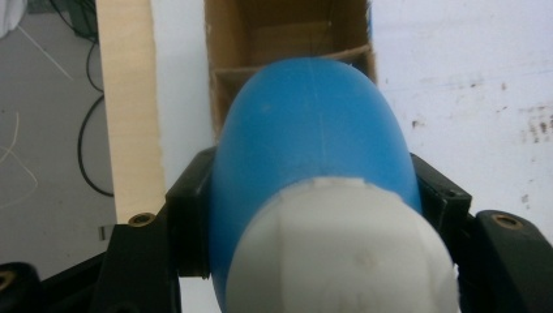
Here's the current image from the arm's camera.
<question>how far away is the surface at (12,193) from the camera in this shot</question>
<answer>1133 millimeters.</answer>
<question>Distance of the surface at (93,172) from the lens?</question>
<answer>1094 millimeters.</answer>
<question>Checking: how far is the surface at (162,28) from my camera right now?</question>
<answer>359 millimeters.</answer>
